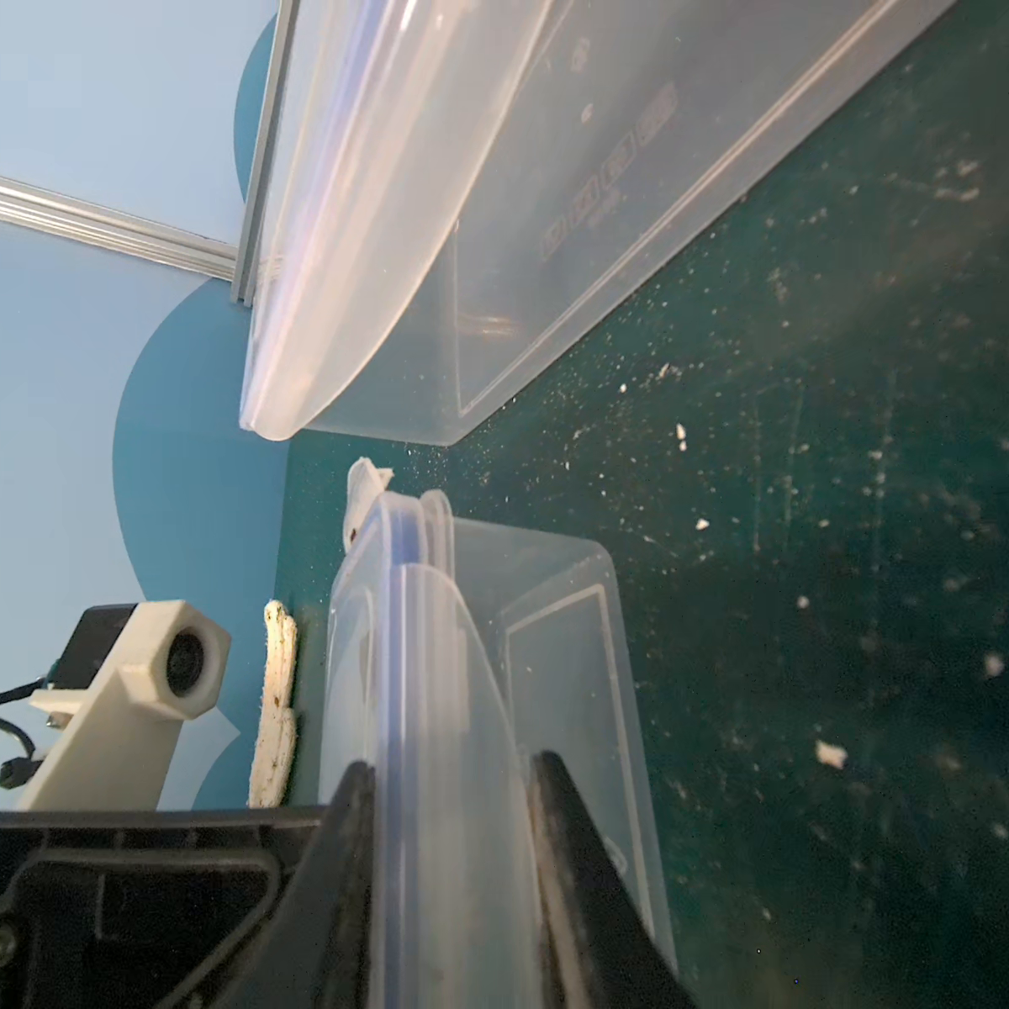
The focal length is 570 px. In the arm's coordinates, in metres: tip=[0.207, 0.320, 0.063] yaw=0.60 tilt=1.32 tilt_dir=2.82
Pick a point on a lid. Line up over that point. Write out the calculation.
Lid: at (406, 71)
Where the gripper would land: (683, 796)
Offset right in the image: about 0.046 m (measured in the arm's xy plane; from this camera angle, the point appears left of the landing spot)
Offset up in the image: about 0.094 m
Image right, in the arm's axes = (cos(yaw), sin(yaw)) = (cos(0.60), sin(0.60)) = (0.825, 0.565)
Image up, in the arm's axes = (-sin(yaw), cos(yaw)) = (-0.565, 0.825)
Move = offset right * image right + offset up * image up = 0.046 * (0.825, 0.565) + 0.094 * (-0.565, 0.825) = (-0.015, 0.104) m
Goal = tip + move = (0.207, 0.320) + (-0.015, 0.104) = (0.192, 0.424) m
Length of the move = sqrt((-0.015)^2 + 0.104^2) = 0.105 m
Already lined up (within 0.02 m)? 0.105 >= 0.02, so no
